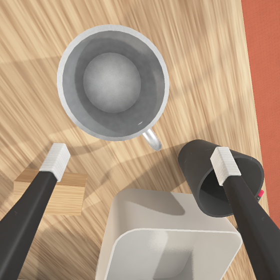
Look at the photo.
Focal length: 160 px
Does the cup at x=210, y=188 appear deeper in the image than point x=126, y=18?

yes

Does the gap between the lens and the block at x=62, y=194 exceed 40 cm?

no

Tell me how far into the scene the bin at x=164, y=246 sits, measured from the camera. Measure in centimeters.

~29.6 cm

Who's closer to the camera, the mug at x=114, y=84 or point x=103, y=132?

point x=103, y=132

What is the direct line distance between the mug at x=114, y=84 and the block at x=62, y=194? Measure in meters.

~0.142 m

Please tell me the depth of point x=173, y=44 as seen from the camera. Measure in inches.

~7.3 in

